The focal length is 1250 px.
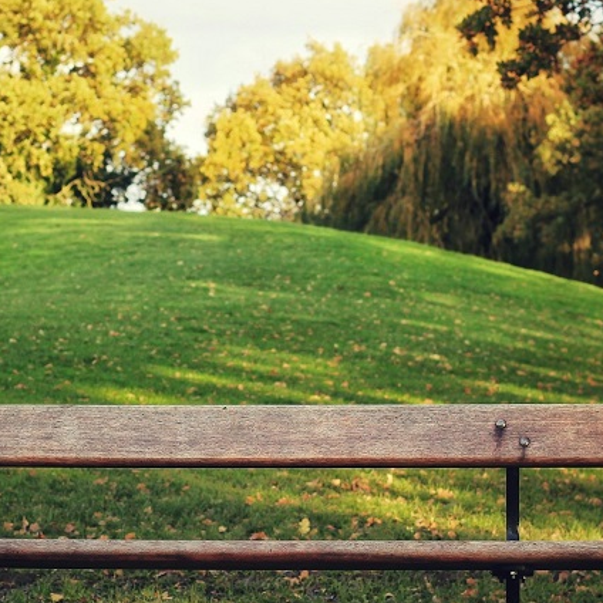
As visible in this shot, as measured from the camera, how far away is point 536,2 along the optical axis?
1505 cm

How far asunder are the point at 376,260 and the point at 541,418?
2084 centimetres

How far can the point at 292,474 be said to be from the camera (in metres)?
9.79

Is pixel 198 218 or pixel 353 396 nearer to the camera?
pixel 353 396

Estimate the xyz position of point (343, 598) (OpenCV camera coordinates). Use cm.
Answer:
(21, 151, 642)

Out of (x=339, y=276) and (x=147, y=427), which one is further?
(x=339, y=276)

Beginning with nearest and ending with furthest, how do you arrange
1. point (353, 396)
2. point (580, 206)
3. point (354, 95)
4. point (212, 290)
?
point (353, 396) < point (212, 290) < point (580, 206) < point (354, 95)

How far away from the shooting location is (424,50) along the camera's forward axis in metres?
32.0

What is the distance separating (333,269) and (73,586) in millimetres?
17931

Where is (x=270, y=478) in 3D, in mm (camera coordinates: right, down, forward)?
(-234, 1350, 9554)

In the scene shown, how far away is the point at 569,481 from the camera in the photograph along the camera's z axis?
397 inches

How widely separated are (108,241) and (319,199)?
873 cm

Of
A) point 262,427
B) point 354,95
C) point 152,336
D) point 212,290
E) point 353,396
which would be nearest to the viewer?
point 262,427

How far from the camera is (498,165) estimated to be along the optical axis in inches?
1194

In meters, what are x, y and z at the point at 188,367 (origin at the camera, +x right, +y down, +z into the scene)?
(-1.37, 0.80, 15.17)

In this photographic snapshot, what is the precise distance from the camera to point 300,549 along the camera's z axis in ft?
14.8

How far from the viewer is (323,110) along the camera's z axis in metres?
56.1

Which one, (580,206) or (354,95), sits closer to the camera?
(580,206)

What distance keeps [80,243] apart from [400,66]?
1035 centimetres

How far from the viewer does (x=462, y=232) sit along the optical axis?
31587mm

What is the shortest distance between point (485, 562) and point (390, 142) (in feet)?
89.3

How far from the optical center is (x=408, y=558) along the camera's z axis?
4.49m

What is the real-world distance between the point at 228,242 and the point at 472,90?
304 inches
